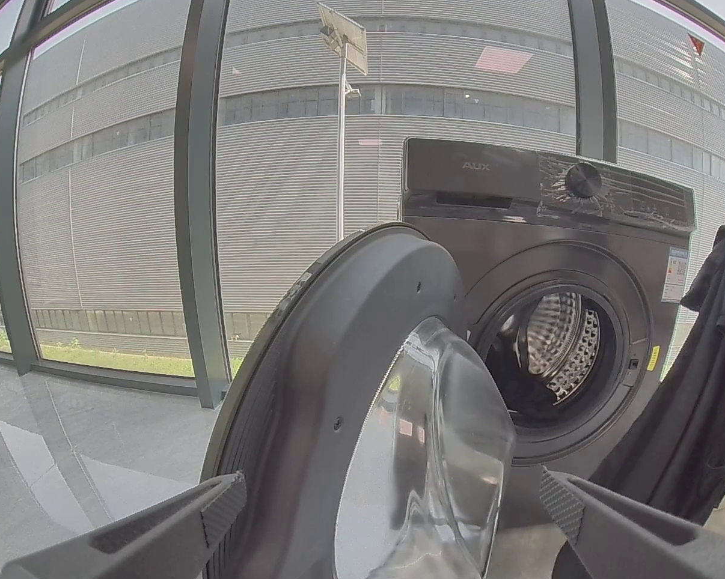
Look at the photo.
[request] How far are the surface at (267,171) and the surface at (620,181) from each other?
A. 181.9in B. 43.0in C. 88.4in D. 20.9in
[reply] B
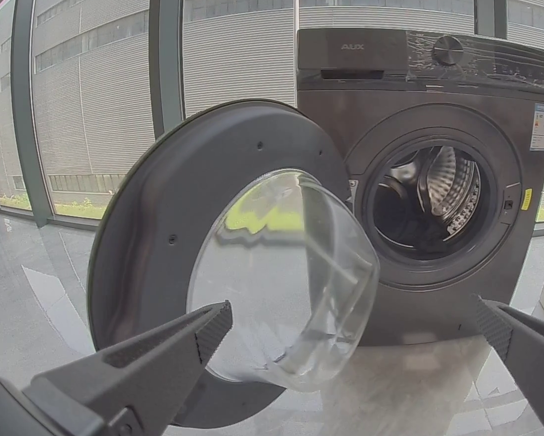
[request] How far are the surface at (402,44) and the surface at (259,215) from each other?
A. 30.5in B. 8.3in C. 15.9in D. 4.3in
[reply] C
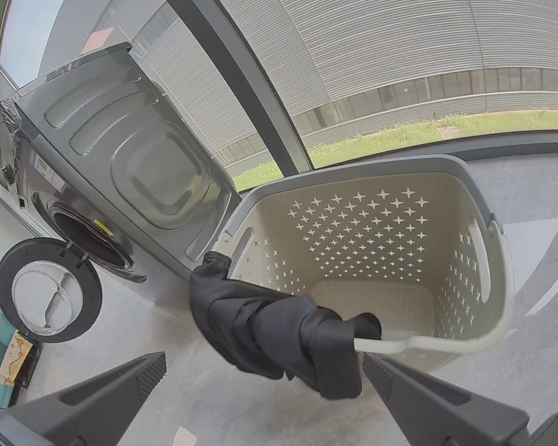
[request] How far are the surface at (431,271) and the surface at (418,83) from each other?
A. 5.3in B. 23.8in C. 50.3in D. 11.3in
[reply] B
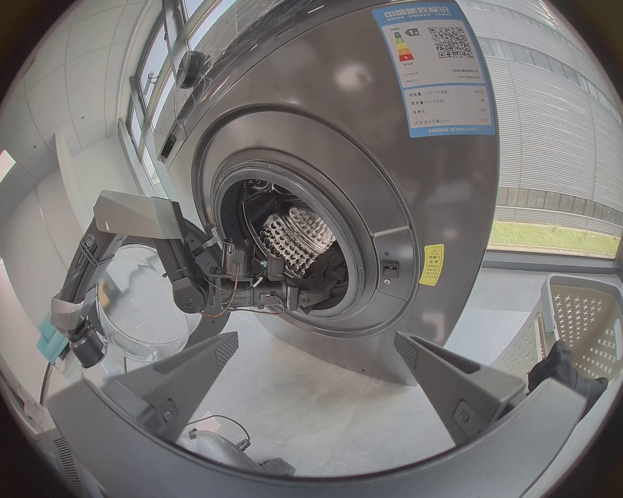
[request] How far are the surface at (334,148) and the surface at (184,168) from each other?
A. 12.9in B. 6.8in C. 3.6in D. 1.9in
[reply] A
